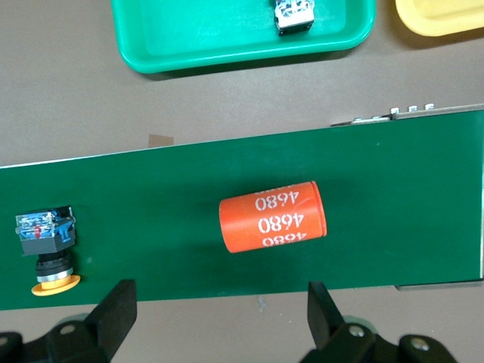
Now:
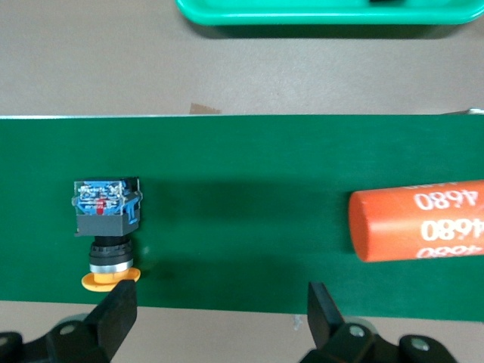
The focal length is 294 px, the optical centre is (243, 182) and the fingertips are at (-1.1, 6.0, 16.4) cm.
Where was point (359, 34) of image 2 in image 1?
[276, 62]
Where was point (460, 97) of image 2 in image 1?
[366, 104]
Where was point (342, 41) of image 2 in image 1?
[264, 70]
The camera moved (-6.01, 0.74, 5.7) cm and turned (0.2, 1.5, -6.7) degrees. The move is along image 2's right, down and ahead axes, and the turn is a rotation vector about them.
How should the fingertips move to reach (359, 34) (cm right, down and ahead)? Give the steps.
Match in image 1: (276, 62)
Lens distortion: small
Corrected for the turn = (276, 62) rotated by (-0.2, -1.5, 6.7) degrees = (282, 68)
Disparity in x = 282 - 359 = -77 px
Pixels from centre = 282 - 243 = 39 px
Depth = (focal length × move right - pixels from centre × move ahead) / disparity = (294 × (-6.01) - 39 × 5.7) / (-77) = (-1766.94 - 222.3) / (-77) = -1989.24 / (-77) = 25.8 cm
Right of the camera ≈ 10.3 cm
Down from the camera ≈ -13.2 cm
From the fingertips = (right, down, depth) - fingertips = (10.3, -13.2, 25.8) - (-1.1, 6.0, 16.4) = (11.4, -19.2, 9.4) cm
If I closed now, would that point be between the fingertips? no
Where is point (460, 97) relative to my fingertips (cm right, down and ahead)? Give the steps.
Match in image 1: (366, 104)
Lens distortion: small
Corrected for the turn = (366, 104) rotated by (-0.2, -1.5, 6.7) degrees = (365, 120)
Disparity in x = 365 - 460 = -95 px
Pixels from centre = 365 - 243 = 122 px
Depth = (focal length × move right - pixels from centre × move ahead) / disparity = (294 × (-6.01) - 122 × 5.7) / (-95) = (-1766.94 - 695.4) / (-95) = -2462.34 / (-95) = 25.9 cm
Right of the camera ≈ 19.4 cm
Down from the camera ≈ -7.6 cm
From the fingertips = (right, down, depth) - fingertips = (19.4, -7.6, 25.9) - (-1.1, 6.0, 16.4) = (20.5, -13.6, 9.5) cm
If I closed now, would that point be between the fingertips? no
